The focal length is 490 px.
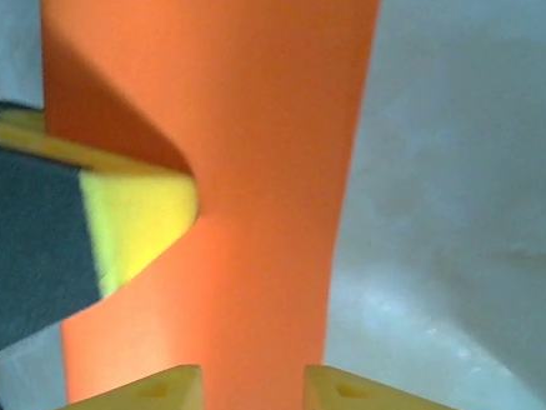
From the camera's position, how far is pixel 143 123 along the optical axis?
0.154 meters

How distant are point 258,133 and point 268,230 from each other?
2.7 cm

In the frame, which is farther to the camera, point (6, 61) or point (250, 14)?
point (6, 61)

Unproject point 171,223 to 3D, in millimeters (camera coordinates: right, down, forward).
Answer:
(-29, 5, 142)

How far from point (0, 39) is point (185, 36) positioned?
0.170m

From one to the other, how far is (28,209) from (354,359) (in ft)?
0.293

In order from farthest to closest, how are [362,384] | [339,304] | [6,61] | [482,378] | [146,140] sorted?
[6,61], [146,140], [339,304], [482,378], [362,384]

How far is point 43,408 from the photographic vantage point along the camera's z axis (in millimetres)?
295

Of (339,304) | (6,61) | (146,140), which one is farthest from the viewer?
(6,61)

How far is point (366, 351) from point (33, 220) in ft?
0.290

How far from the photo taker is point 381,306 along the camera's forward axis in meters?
0.118

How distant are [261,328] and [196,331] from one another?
31mm

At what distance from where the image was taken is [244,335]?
153mm

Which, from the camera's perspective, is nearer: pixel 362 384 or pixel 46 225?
pixel 362 384

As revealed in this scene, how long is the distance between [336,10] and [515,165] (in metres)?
0.052

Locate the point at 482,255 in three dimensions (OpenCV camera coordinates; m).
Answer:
(0.042, 0.010, 0.100)

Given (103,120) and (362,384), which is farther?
(103,120)

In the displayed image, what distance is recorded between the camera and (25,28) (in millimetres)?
230

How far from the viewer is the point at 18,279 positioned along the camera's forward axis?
0.121 m

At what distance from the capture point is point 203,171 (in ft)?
0.487

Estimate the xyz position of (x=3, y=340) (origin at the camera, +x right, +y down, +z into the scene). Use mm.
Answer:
(-71, 35, 125)

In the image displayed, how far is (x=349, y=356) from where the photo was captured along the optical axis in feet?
0.418

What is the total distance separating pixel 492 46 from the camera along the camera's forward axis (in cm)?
9.3
